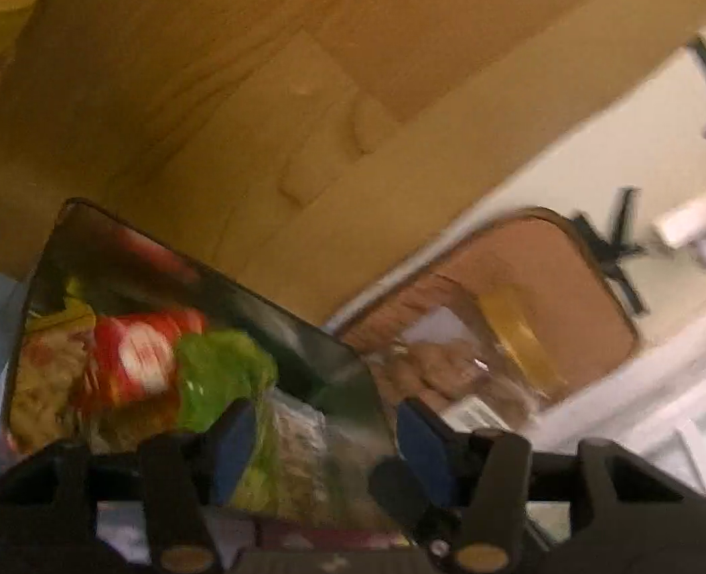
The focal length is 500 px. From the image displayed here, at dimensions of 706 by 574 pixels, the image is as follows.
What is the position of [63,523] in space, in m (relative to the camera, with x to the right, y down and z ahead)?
(-0.044, 0.036, 0.060)

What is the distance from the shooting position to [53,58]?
7.97 inches

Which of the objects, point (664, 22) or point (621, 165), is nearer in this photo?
point (664, 22)

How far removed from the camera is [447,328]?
13.65 inches

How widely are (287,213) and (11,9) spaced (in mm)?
222

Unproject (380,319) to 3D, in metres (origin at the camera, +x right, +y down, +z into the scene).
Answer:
(0.021, 0.025, 0.384)

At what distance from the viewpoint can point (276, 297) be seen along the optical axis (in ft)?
1.198

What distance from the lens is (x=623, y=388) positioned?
57.3cm

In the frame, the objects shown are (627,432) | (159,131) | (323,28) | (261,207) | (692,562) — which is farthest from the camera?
(627,432)

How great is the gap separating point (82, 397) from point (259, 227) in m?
0.195

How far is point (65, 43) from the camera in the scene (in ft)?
0.655

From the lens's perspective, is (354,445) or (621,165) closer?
(354,445)

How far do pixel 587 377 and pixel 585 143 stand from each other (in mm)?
337

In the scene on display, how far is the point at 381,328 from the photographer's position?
15.27 inches

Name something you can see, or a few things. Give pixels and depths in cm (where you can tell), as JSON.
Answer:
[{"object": "green snack packet", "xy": [222, 375]}, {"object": "open black box", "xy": [102, 241], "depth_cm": 18.9}, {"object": "wooden headboard", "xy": [322, 1], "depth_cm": 21.7}]

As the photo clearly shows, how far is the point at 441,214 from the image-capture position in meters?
0.339

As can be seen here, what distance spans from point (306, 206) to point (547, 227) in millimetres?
179

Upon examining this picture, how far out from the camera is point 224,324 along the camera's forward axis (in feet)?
0.753
